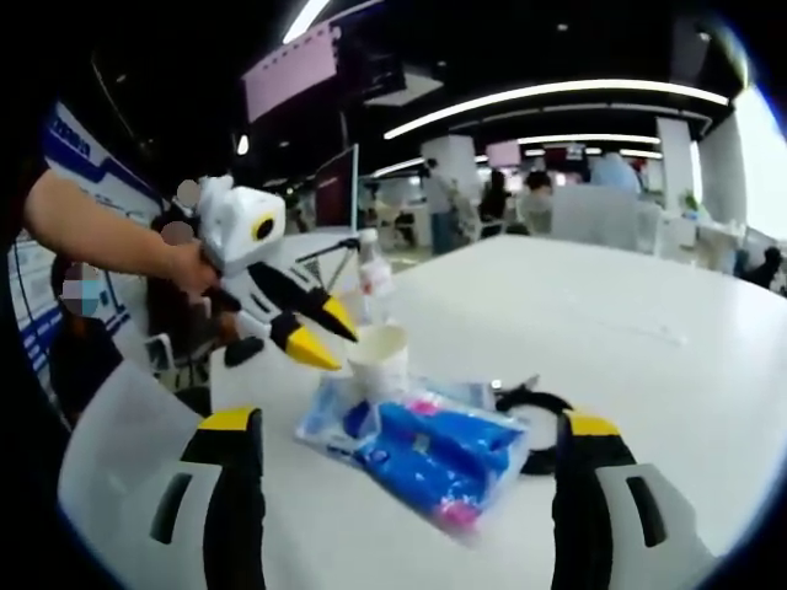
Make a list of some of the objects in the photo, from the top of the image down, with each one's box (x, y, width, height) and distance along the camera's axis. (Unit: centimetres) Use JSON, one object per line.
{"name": "black computer monitor", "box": [315, 145, 43, 85], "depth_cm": 70.2}
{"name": "white chair", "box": [454, 195, 53, 48], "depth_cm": 296.8}
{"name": "clear plastic bottle", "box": [359, 229, 35, 95], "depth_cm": 45.7}
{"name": "blue plastic package", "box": [296, 379, 233, 156], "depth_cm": 19.1}
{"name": "black tape ring", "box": [496, 386, 77, 90], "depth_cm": 17.7}

